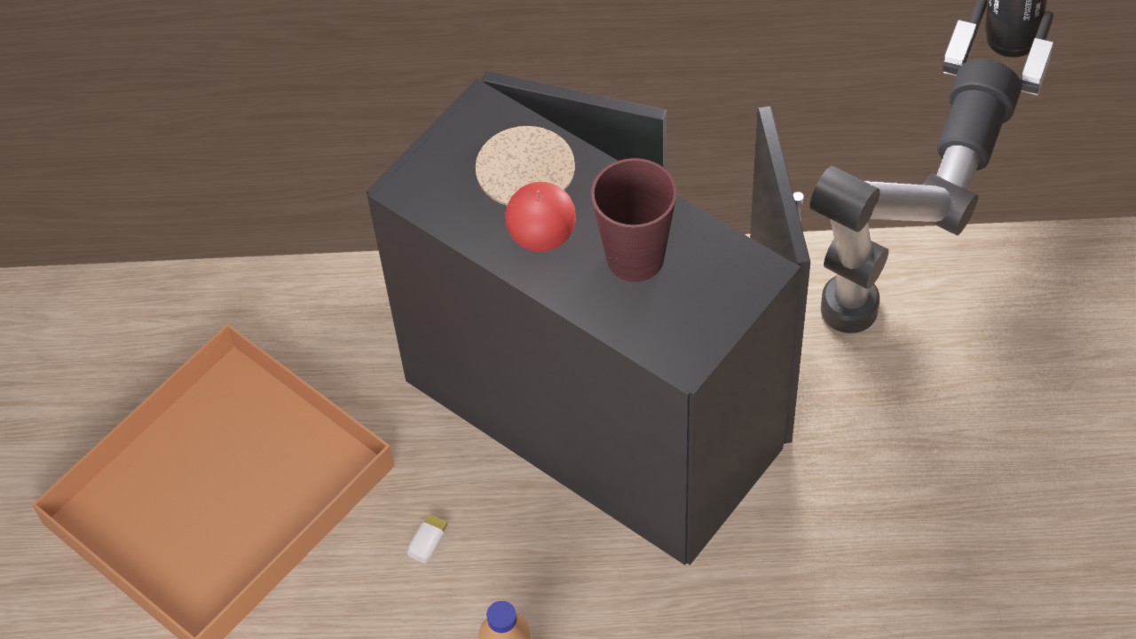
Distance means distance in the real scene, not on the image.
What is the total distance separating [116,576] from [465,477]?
15.87 inches

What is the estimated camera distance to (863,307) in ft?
7.95

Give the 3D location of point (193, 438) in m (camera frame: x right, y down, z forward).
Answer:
(-0.435, 0.139, 2.400)

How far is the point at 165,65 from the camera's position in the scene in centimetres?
393.7

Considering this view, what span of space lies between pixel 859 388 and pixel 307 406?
645 mm

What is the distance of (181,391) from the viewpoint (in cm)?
242.7

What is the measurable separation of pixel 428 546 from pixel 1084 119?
6.385ft

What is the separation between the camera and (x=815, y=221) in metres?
3.68

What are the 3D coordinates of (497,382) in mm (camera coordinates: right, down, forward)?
(-77, 69, 2258)

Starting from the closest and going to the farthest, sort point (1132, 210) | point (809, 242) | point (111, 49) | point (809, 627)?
1. point (809, 627)
2. point (809, 242)
3. point (1132, 210)
4. point (111, 49)

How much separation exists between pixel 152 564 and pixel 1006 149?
2.00m

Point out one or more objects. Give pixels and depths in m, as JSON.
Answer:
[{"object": "jar", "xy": [1013, 25], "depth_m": 2.454}, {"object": "coaster", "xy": [523, 161], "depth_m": 2.131}]

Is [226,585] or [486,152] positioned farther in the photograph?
[226,585]

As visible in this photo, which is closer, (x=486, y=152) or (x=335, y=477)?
(x=486, y=152)

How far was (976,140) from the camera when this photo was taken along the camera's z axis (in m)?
2.35

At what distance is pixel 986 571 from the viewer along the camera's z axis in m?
2.27

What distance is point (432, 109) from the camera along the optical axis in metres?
3.85

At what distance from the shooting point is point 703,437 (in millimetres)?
2078
